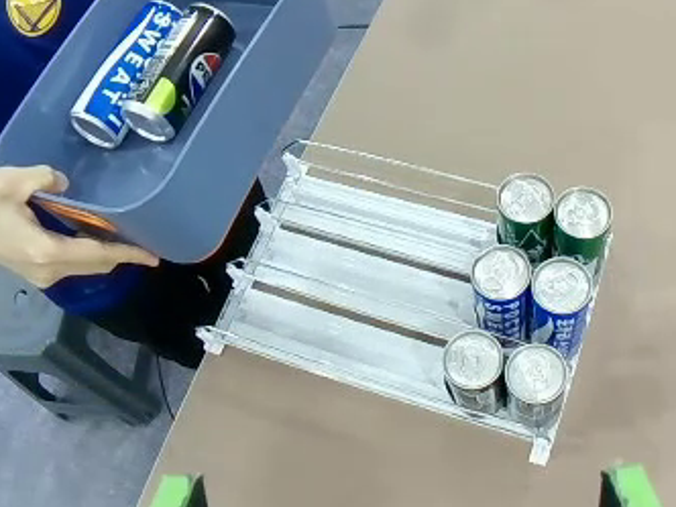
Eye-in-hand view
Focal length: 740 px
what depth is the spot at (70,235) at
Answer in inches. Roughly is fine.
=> 23 inches, roughly.
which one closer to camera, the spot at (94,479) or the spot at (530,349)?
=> The spot at (530,349) sits closer.
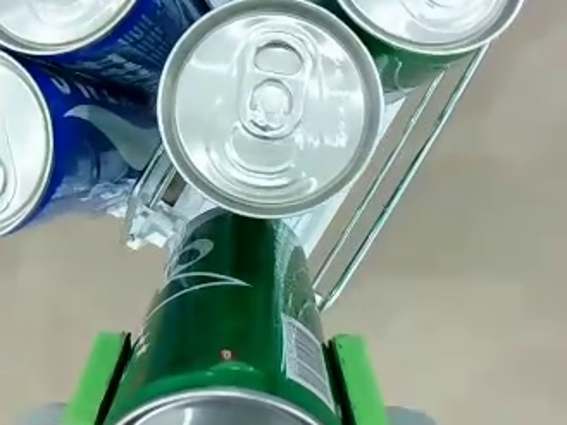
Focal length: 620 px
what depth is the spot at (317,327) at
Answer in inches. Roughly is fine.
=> 6 inches, roughly.
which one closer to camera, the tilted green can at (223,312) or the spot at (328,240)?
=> The tilted green can at (223,312) sits closer.
